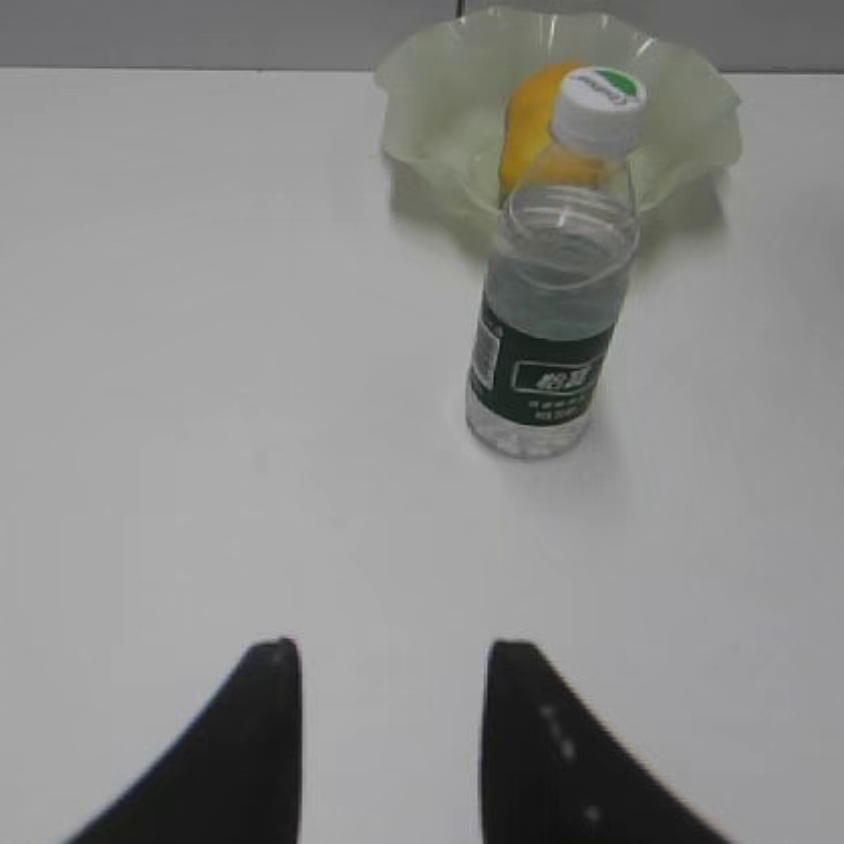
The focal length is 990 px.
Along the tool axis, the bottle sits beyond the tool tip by 10.8 inches.
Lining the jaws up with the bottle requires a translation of 2.7 inches right and 0.8 inches up.
